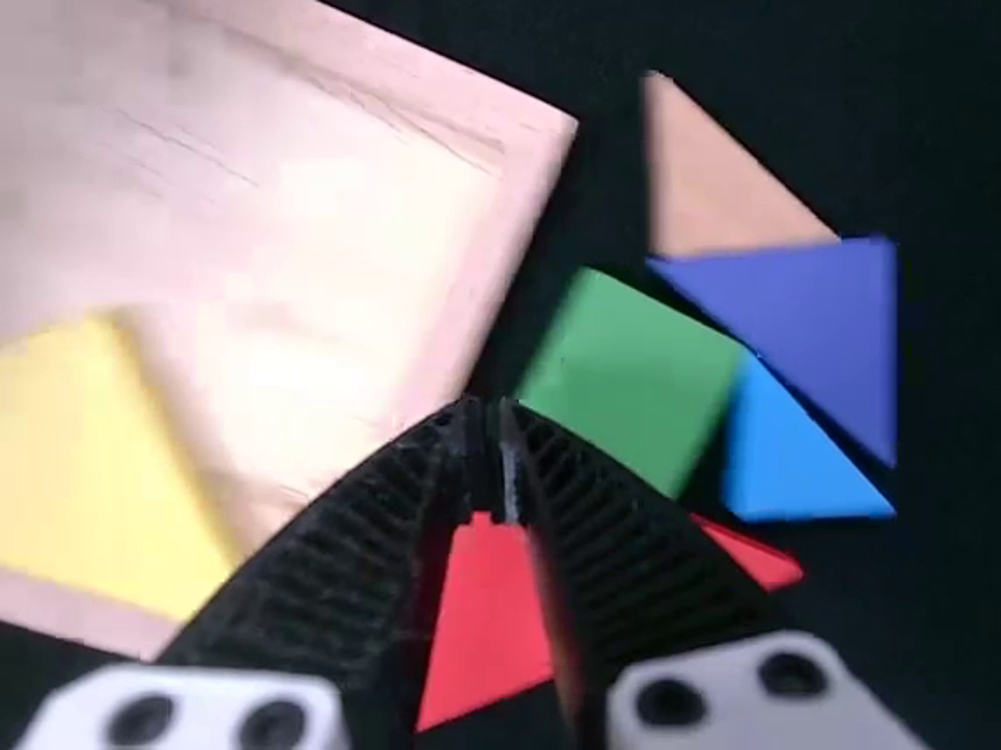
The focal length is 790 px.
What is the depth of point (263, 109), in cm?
14.8
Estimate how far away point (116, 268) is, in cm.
14.8
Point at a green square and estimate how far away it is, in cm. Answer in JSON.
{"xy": [630, 379], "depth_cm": 15.8}
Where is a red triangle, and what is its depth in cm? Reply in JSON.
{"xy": [475, 628], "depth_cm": 15.7}
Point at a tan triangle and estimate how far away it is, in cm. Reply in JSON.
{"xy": [710, 191], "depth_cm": 15.9}
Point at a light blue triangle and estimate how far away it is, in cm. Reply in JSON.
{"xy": [780, 458], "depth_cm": 16.5}
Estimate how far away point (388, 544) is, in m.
0.10
